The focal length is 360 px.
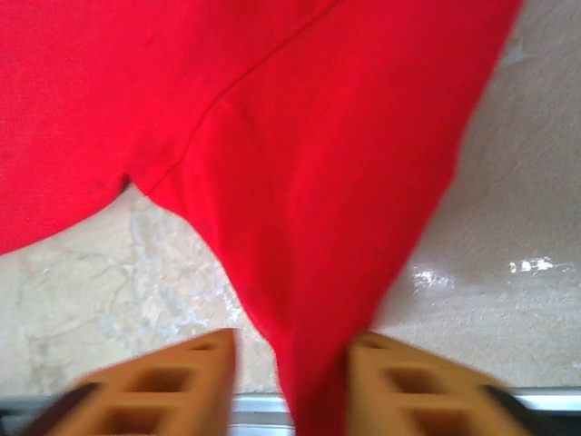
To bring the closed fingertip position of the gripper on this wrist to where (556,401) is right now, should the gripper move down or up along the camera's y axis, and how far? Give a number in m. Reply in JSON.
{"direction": "down", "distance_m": 0.036}

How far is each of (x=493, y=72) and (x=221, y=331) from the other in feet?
0.391

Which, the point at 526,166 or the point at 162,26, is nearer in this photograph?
the point at 526,166

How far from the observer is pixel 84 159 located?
0.205 meters

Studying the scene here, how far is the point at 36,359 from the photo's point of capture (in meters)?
0.279

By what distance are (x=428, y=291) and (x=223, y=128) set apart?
4.29 inches

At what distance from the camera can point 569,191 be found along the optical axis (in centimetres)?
11.8

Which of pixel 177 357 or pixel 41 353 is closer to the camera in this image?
pixel 177 357

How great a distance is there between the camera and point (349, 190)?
137 millimetres

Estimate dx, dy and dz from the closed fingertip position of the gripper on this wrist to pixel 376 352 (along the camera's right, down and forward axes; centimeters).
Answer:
(1.8, -0.4, -1.7)

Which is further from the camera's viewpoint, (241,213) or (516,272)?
(241,213)

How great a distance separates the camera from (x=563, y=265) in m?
0.123

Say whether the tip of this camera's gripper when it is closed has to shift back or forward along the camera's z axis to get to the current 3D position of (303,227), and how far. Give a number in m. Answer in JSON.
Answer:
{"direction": "forward", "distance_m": 0.054}

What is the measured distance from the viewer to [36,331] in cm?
27.0

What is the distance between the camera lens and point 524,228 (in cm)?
12.6

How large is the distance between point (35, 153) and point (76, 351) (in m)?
0.139

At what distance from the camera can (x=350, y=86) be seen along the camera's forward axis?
0.423 feet

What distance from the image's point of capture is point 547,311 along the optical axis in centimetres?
12.8

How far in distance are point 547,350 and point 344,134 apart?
10.9cm

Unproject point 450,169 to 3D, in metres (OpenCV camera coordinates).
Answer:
(0.059, -0.017, 0.130)

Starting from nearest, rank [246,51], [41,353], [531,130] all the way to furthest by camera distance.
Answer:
[531,130], [246,51], [41,353]

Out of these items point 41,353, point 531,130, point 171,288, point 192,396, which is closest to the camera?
point 192,396

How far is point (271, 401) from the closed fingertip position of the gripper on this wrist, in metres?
0.116

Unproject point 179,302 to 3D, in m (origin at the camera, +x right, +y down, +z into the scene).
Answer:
(-0.062, 0.049, 0.202)

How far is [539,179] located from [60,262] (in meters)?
0.271

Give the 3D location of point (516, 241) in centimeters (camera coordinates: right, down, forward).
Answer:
(8.2, 0.9, 12.7)

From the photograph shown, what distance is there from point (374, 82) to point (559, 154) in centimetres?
6.6
